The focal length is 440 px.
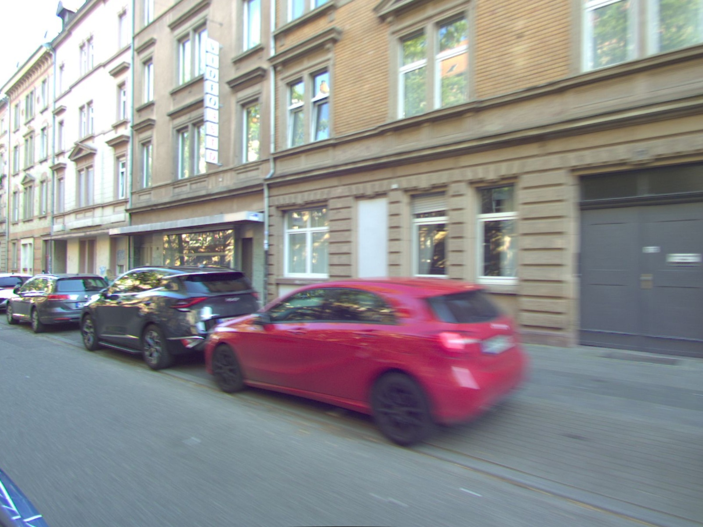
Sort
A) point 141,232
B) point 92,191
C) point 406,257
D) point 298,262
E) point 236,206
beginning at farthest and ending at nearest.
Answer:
point 92,191
point 141,232
point 236,206
point 298,262
point 406,257

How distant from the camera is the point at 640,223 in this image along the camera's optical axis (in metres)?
7.51

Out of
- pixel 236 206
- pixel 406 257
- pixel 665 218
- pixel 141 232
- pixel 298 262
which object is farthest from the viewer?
pixel 141 232

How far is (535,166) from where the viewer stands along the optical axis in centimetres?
826

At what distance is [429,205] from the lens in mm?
10092

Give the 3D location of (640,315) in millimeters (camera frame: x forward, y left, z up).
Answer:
(7497, -4887, -856)

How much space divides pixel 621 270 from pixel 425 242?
13.7ft

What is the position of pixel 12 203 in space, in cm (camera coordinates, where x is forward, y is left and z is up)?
(3304, 2590, 441)

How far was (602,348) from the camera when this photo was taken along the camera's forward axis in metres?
7.79

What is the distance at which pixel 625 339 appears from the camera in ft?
25.0

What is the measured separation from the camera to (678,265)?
7.18m

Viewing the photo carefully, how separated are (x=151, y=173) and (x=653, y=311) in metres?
18.0

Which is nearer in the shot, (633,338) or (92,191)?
(633,338)

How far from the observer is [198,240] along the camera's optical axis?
63.8ft

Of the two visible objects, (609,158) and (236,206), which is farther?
(236,206)

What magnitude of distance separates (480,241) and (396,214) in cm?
205

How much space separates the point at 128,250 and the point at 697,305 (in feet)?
65.7

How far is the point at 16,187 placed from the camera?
32.5 m

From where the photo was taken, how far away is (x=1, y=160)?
117 feet

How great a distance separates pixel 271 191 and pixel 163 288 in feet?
22.1

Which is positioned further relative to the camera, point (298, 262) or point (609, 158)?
point (298, 262)

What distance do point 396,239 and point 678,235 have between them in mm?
5276

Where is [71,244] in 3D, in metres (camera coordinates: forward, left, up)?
(24.75, 15.96, 1.06)
